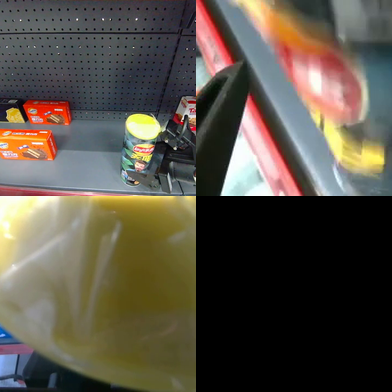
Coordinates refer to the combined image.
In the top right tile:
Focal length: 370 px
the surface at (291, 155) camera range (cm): 23
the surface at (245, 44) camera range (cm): 27
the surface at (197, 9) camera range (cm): 29
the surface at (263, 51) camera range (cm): 26
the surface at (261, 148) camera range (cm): 24
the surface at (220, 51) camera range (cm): 27
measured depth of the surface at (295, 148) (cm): 23
